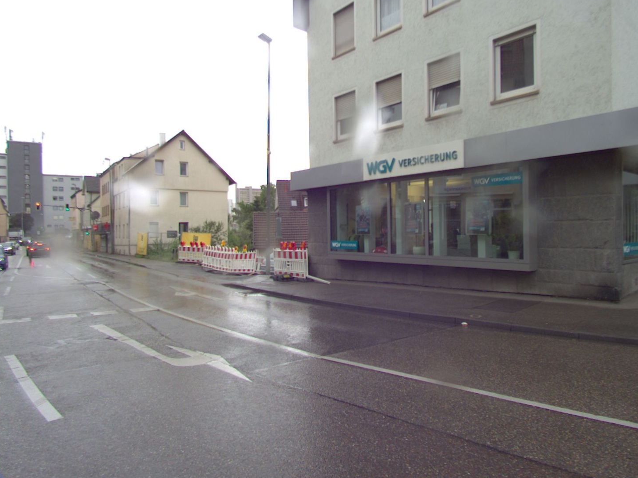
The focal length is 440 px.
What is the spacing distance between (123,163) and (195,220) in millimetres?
8617

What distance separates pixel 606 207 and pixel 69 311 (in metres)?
11.7

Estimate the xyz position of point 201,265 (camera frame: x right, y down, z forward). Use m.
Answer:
(-6.89, 1.50, 25.76)

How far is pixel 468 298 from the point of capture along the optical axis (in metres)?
10.3

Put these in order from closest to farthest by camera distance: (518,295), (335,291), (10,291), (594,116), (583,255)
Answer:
(594,116), (583,255), (518,295), (335,291), (10,291)

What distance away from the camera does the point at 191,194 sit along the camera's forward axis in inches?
1693

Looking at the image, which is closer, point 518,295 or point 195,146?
point 518,295

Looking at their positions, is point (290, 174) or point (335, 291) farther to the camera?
point (290, 174)

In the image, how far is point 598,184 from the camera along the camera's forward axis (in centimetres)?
885

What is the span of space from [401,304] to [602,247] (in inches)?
163

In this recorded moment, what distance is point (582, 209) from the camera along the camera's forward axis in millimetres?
9041

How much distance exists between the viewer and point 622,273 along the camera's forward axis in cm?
868

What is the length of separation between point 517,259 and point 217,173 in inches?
1484

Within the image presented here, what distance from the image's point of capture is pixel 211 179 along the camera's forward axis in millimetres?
44042

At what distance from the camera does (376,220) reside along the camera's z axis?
13899 millimetres

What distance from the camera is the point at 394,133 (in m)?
12.8

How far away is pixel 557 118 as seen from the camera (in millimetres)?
9409

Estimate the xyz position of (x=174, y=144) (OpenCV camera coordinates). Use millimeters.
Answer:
(-13920, -8883, 42014)

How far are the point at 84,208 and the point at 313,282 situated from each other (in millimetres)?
64901

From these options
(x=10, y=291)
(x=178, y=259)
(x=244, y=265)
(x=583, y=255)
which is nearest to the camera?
(x=583, y=255)

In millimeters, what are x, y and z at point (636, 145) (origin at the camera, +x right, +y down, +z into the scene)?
(5859, -1686, 8197)

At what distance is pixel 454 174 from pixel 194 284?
20.0 m

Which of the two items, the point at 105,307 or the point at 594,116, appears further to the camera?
the point at 105,307
